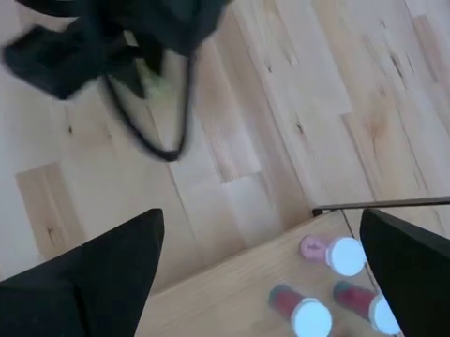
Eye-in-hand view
If we only count the gripper's forward direction, how far is the round white cap seen at (311,316) from the fingertips? A rough figure will do.
=> 58mm
How much lateral travel brings the tool tip in line with the round white cap seen at (311,316)? A rough figure will do.
=> 39mm to the right
From what the wrist cam shows, up or down to be dead-on the round white cap seen at (311,316)?
=> Down
